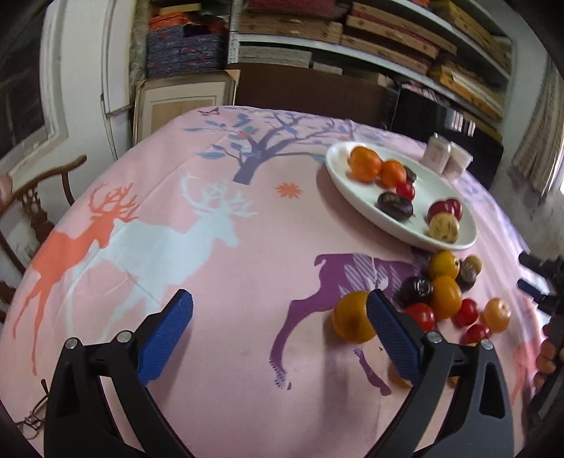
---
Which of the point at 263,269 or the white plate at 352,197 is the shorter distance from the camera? The point at 263,269.
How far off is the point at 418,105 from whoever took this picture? 0.824 metres.
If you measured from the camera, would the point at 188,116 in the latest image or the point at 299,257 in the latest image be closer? The point at 299,257 in the latest image.
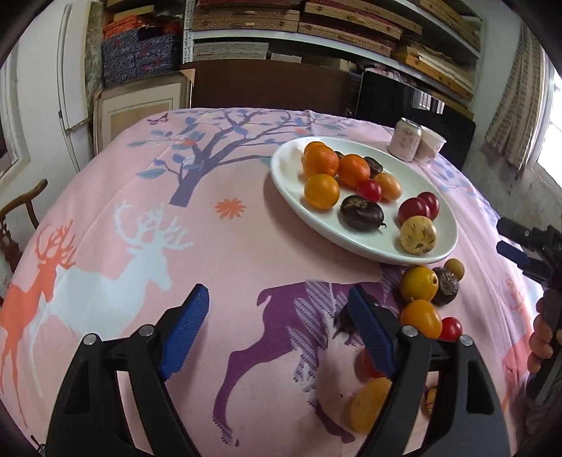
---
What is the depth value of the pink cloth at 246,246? 0.191 metres.
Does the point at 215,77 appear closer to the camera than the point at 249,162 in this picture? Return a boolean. False
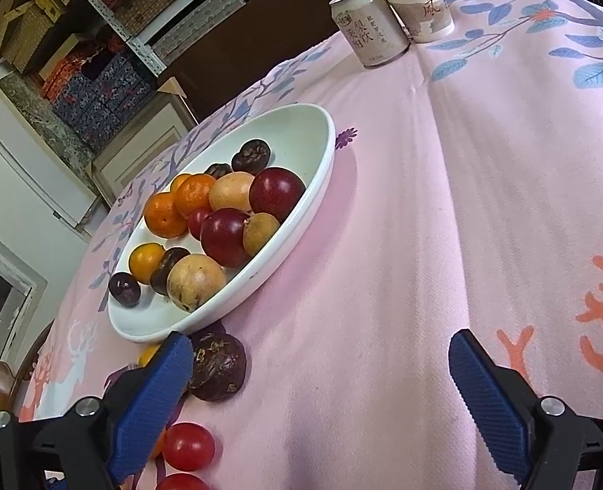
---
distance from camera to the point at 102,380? 0.285 metres.
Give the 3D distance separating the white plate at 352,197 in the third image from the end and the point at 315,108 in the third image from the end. 1.010 metres.
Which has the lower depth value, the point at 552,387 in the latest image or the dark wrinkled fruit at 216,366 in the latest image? The point at 552,387 in the latest image.
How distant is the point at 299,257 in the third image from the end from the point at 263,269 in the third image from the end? 0.034 metres.
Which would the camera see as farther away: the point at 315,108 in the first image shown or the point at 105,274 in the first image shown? The point at 315,108 in the first image shown.
